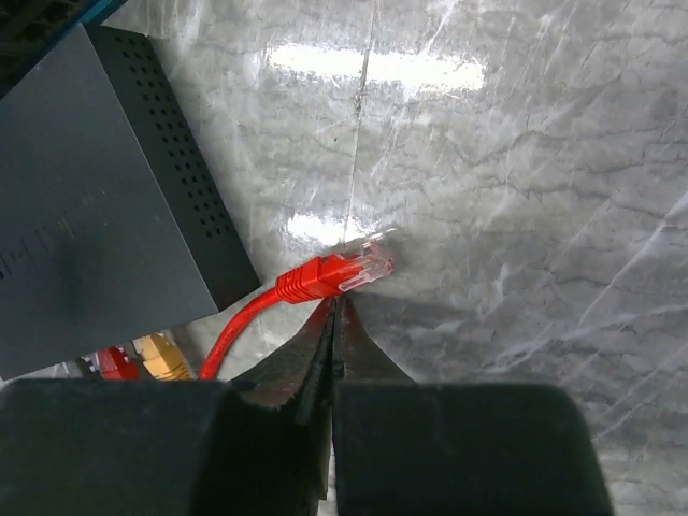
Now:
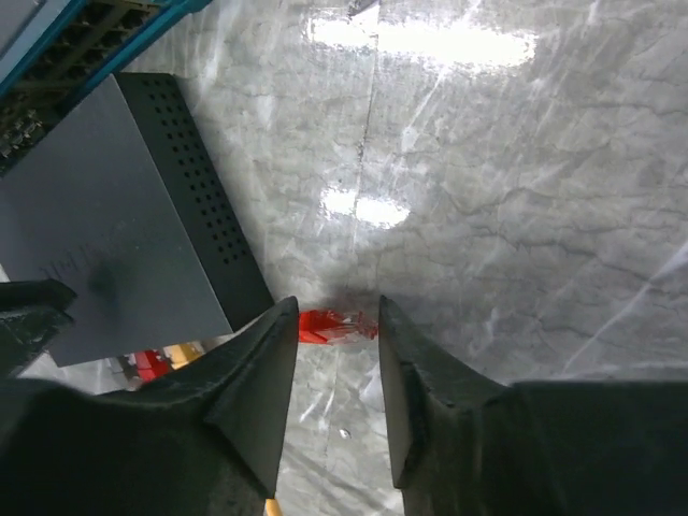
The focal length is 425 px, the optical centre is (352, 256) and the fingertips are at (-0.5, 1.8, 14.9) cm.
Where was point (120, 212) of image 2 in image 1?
[87, 184]
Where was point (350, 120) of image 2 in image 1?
[347, 73]
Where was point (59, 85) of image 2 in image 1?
[15, 48]
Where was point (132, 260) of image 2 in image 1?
[100, 240]
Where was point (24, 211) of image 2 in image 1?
out of view
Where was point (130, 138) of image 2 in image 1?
[102, 97]
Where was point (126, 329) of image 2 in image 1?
[89, 323]
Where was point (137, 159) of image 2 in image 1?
[108, 122]
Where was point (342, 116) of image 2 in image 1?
[338, 69]
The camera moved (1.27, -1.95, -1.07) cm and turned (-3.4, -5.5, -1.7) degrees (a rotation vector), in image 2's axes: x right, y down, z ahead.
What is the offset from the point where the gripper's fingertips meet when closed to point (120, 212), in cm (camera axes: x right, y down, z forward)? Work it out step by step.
Same point in image 1: (87, 184)
Lens distortion: small
Corrected for the turn = (87, 184) rotated by (3.4, 5.5, 1.7) degrees = (140, 155)
Disparity in y = 155 − 212 = -57 px
Pixels from centre = 155 − 256 = -101 px
Depth = (focal length × move down − pixels from centre × move ahead) / disparity = (425 × (-1.95) − (-101) × (-1.07)) / (-57) = (-828.75 − 108.07) / (-57) = -936.82 / (-57) = 16.4 cm
Right of the camera = (x − centre x) × depth / focal length = (120 − 352) × 16.4 / 425 = -9.0 cm
Down from the camera = (y − centre y) × depth / focal length = (212 − 256) × 16.4 / 425 = -1.7 cm
Offset = (right, down, depth) − fingertips = (-9.0, -1.7, 16.4) − (-0.5, 1.8, 14.9) = (-8.5, -3.5, 1.5) cm
If I closed now, would that point be between the fingertips? no
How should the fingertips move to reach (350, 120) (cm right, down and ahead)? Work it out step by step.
Same point in image 1: (347, 73)
Lens distortion: small
Corrected for the turn = (347, 73) rotated by (3.4, 5.5, 1.7) degrees = (394, 42)
Disparity in y = 42 − 120 = -78 px
Pixels from centre = 42 − 256 = -214 px
Depth = (focal length × move down − pixels from centre × move ahead) / disparity = (425 × (-1.95) − (-214) × (-1.07)) / (-78) = (-828.75 − 228.98) / (-78) = -1057.73 / (-78) = 13.6 cm
Right of the camera = (x − centre x) × depth / focal length = (350 − 352) × 13.6 / 425 = -0.1 cm
Down from the camera = (y − centre y) × depth / focal length = (120 − 256) × 13.6 / 425 = -4.4 cm
Offset = (right, down, depth) − fingertips = (-0.1, -4.4, 13.6) − (-0.5, 1.8, 14.9) = (0.4, -6.2, -1.3) cm
If I closed now, would that point be between the fingertips? no
